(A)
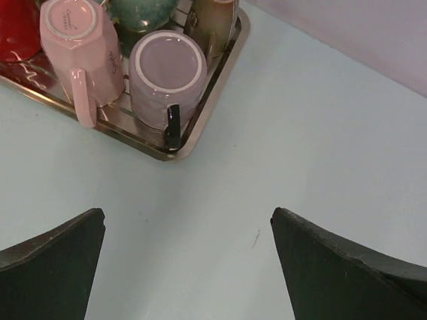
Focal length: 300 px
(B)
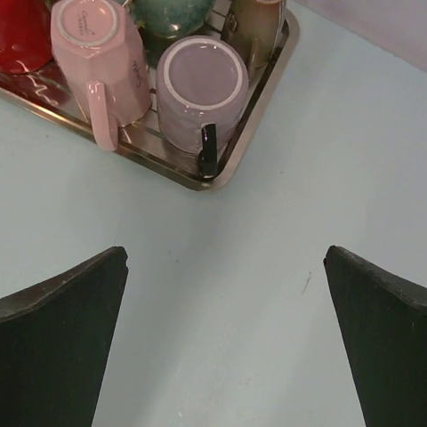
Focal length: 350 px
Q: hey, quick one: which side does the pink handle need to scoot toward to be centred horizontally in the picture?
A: right
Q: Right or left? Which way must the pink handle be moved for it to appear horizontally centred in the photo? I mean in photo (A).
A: right
